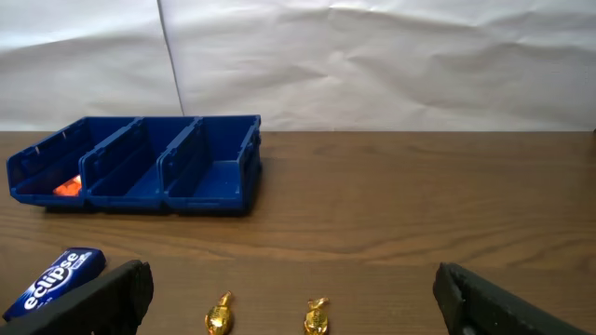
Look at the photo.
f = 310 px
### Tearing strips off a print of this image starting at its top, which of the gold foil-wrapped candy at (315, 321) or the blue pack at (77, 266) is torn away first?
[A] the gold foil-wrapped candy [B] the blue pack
[B] the blue pack

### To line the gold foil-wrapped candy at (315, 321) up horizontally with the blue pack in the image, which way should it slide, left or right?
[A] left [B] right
[A] left

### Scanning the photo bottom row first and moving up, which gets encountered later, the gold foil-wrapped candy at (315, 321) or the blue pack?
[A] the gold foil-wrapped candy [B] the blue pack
[B] the blue pack

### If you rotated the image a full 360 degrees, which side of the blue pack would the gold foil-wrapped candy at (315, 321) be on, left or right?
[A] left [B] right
[B] right

